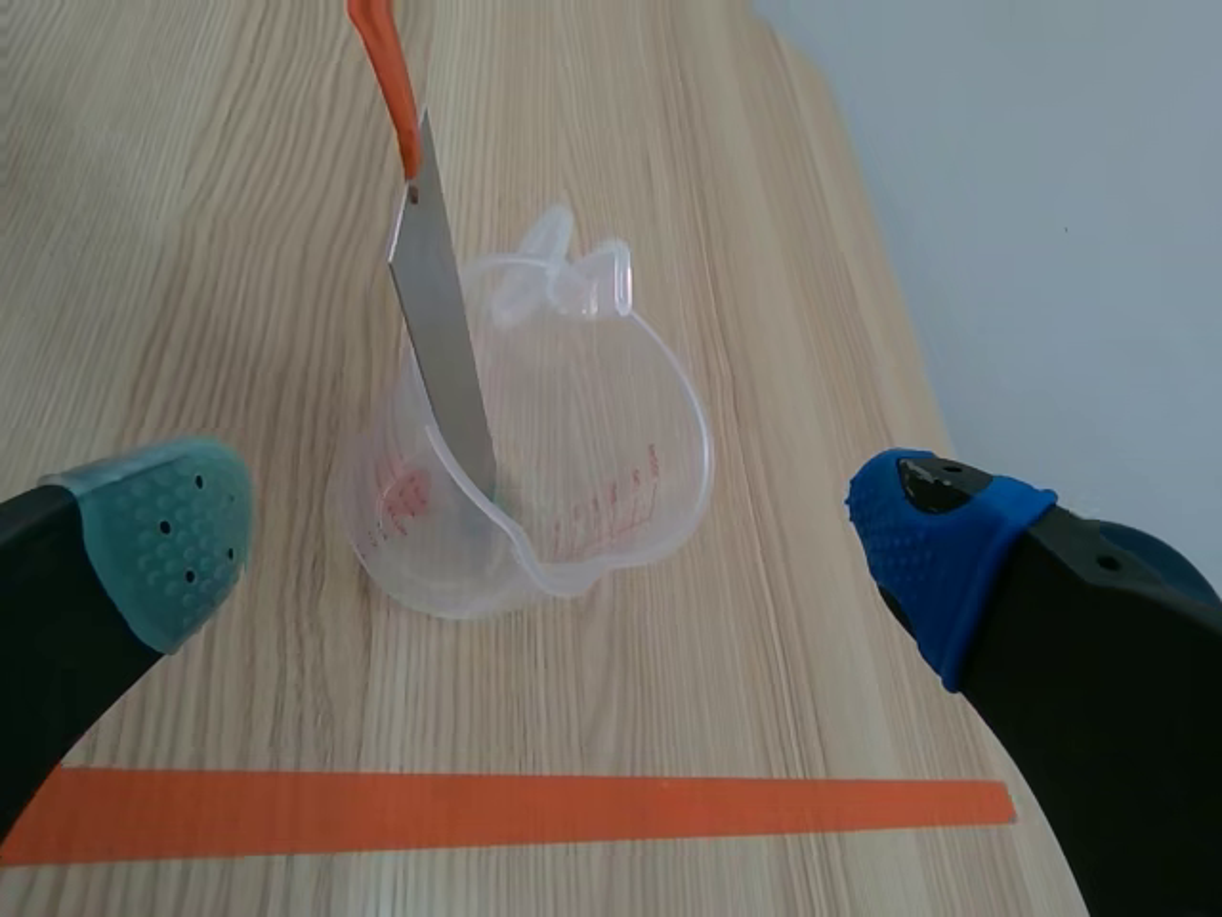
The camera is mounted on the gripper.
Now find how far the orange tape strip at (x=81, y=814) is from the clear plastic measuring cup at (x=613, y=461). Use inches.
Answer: 6.6 inches
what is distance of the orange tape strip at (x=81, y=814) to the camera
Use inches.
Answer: 6.6 inches
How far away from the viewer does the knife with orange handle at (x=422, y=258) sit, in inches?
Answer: 5.8 inches
